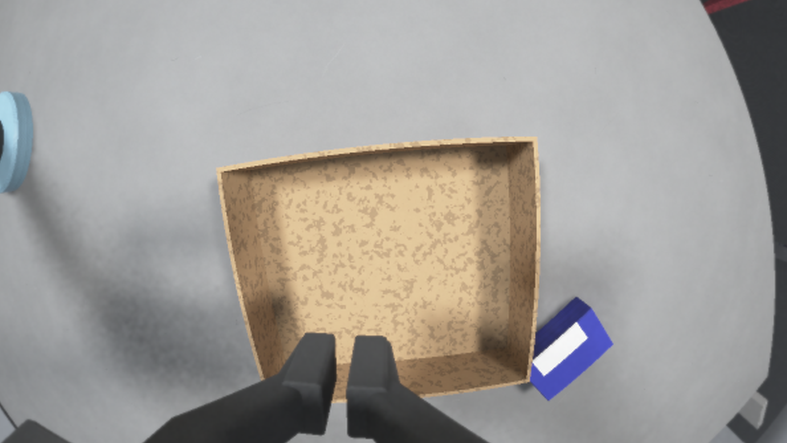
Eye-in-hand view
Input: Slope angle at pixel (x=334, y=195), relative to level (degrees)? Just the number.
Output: 0
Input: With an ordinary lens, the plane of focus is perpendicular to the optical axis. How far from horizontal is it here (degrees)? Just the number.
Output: 9
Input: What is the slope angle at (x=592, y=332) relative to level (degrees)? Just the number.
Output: 0
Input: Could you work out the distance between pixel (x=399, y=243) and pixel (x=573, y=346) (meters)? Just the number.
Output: 0.119
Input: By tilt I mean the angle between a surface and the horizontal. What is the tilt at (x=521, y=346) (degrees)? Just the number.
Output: 90
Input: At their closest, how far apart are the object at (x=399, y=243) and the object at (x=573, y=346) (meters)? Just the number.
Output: 0.004
